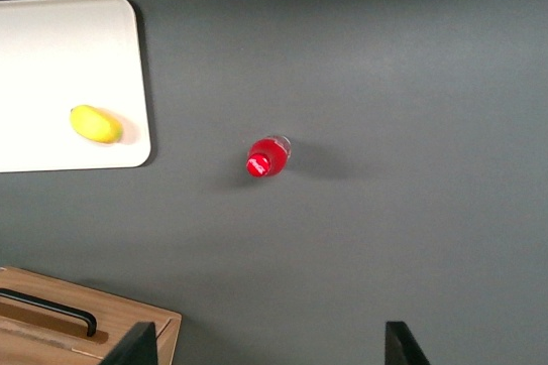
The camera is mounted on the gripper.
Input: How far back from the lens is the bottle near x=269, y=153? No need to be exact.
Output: 47 centimeters.
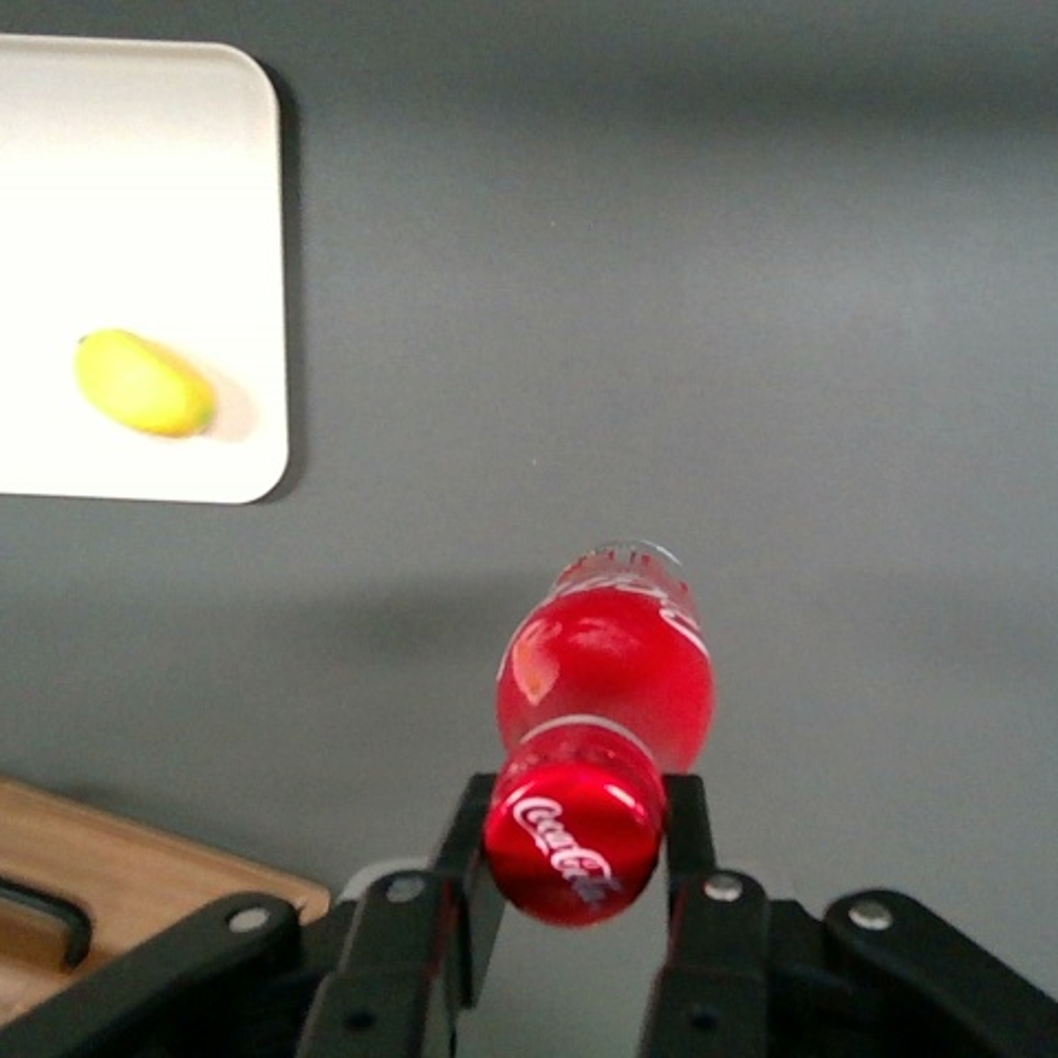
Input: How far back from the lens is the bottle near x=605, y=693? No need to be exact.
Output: 17 centimeters.
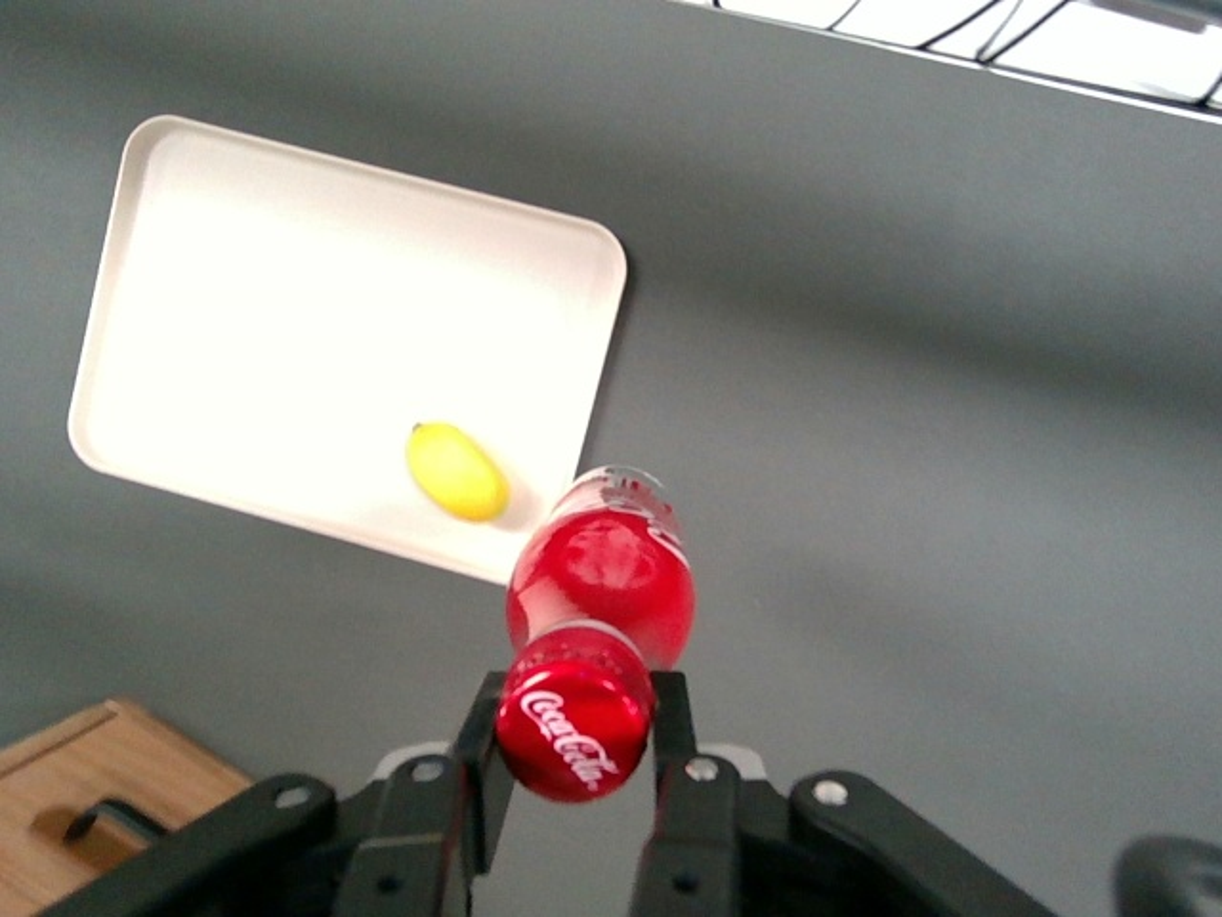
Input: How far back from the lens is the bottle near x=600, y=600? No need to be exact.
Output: 17 centimeters.
